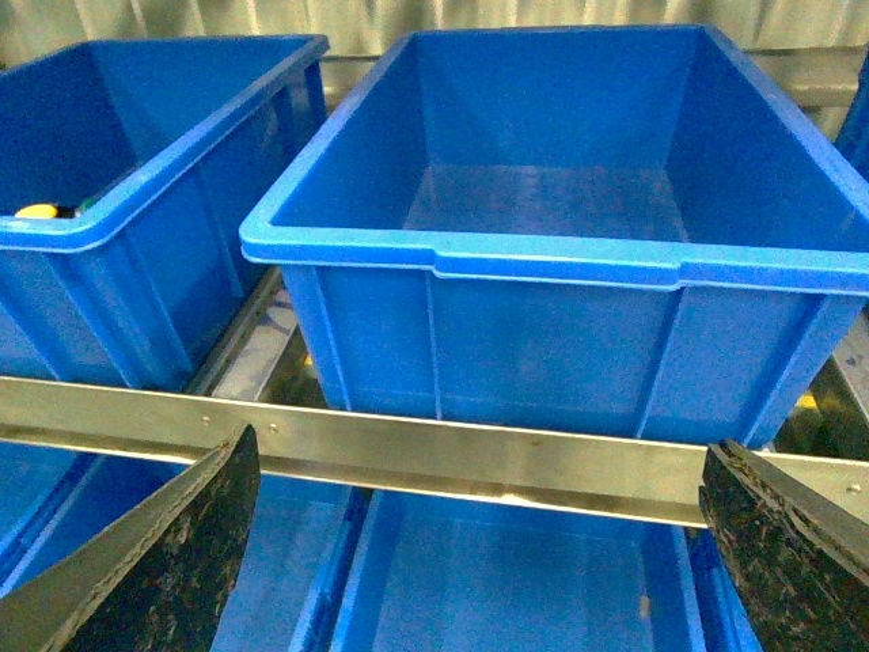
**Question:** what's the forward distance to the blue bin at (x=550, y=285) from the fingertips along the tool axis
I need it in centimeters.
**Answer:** 19.2 centimeters.

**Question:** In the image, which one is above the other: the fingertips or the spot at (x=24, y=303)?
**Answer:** The spot at (x=24, y=303).

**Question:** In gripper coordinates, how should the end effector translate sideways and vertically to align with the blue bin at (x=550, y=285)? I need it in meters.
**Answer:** 0.054 meters to the right and 0.055 meters down.

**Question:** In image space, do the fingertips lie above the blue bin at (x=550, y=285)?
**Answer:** No.

